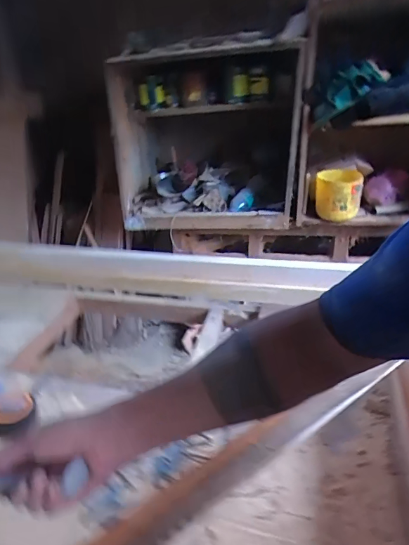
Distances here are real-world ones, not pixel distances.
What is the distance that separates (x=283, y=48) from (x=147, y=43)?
1.834ft

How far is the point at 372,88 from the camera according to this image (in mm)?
1431

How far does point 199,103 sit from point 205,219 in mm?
482

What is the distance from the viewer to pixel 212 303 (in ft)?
3.241

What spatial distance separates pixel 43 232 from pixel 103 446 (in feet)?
7.582

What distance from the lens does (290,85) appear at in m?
1.780

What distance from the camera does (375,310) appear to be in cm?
34.7

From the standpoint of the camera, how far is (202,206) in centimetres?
182.2

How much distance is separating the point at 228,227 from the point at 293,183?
12.78 inches

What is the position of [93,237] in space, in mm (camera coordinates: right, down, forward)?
(-645, -203, 2360)

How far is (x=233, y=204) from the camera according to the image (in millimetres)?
1766

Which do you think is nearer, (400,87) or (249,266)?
(249,266)

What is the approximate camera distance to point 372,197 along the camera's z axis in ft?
5.557

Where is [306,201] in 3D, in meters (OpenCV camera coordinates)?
(0.421, -0.293, 1.681)

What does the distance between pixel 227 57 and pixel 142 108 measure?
0.470m

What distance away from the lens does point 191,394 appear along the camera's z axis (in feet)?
1.298

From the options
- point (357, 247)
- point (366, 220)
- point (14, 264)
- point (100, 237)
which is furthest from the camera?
point (100, 237)

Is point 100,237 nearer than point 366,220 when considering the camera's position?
No

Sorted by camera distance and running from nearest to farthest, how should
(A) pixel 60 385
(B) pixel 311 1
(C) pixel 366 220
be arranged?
1. (A) pixel 60 385
2. (B) pixel 311 1
3. (C) pixel 366 220

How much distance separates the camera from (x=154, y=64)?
1.676m

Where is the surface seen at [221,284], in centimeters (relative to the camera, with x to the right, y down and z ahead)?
(4.0, 2.7, 93.5)

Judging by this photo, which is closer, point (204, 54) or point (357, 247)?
point (204, 54)

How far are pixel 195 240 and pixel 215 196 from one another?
29.4 cm
